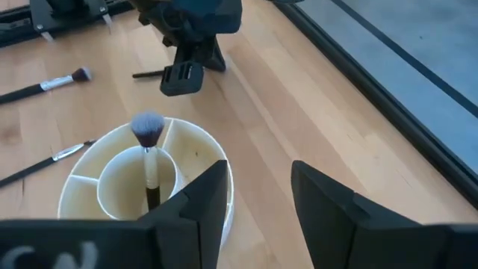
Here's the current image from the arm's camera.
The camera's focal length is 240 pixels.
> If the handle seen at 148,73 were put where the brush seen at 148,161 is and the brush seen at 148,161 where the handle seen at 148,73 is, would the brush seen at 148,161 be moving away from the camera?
yes
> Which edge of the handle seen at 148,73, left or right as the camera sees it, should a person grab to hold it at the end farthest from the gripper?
left
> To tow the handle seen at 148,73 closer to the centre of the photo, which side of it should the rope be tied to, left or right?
right
